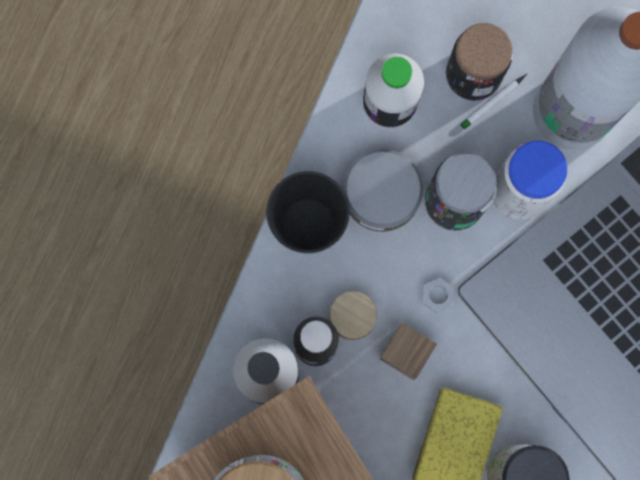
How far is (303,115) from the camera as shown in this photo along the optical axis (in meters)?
2.23

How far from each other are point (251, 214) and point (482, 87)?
819 mm

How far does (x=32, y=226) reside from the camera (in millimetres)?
2205

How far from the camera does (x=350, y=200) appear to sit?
1.46 m

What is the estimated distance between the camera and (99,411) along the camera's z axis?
2165 millimetres

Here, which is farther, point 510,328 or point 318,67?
point 318,67

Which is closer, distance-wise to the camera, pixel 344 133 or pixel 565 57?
pixel 565 57

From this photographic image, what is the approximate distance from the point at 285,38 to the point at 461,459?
1.02m

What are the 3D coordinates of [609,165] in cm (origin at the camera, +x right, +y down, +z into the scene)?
(31.2, -8.0, 149.2)

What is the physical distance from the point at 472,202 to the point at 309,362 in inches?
9.10

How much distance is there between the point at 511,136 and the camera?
4.946 ft

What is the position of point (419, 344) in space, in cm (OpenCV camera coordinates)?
(10.3, 10.8, 143.3)

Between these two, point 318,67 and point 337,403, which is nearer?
point 337,403

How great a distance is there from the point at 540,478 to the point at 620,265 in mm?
269

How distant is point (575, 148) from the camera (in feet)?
4.91

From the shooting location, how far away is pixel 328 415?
3.847ft

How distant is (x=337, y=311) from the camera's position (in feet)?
4.74
